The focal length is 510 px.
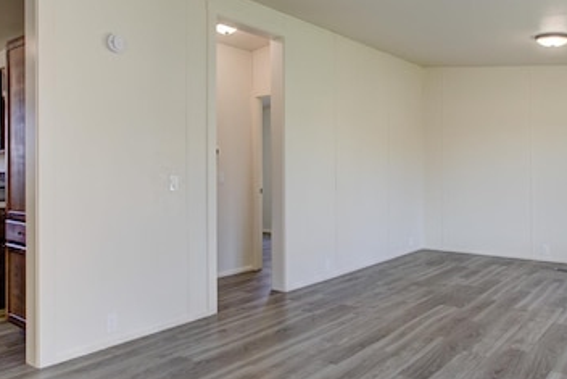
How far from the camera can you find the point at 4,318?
4559mm

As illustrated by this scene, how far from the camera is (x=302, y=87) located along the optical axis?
532cm

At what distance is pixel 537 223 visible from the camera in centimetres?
692

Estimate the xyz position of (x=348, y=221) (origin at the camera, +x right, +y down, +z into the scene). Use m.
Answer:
(0.79, 0.38, 6.09)

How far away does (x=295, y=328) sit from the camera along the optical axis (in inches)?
162

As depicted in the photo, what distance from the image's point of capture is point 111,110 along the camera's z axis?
143 inches

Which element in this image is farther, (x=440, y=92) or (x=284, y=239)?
(x=440, y=92)

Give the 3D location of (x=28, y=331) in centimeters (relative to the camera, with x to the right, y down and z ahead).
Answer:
(-162, 90, 338)

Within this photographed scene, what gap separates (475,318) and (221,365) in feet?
7.42

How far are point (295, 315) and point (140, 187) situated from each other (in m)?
1.71

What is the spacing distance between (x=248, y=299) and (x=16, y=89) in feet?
8.82

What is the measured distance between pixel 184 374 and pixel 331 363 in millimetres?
939

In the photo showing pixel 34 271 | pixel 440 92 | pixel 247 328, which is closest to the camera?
pixel 34 271

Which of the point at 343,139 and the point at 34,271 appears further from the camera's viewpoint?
the point at 343,139

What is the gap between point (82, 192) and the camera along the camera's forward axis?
3482 millimetres

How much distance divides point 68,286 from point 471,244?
5.78 m

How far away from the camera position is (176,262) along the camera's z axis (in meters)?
4.11

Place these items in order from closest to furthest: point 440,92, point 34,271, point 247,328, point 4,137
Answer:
point 34,271
point 247,328
point 4,137
point 440,92

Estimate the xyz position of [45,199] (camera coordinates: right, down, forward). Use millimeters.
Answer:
(-1476, 57, 3281)

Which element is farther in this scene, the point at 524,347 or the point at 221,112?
the point at 221,112

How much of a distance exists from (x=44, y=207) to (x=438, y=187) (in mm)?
5856

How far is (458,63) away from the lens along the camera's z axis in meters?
7.14

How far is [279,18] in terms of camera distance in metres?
4.97
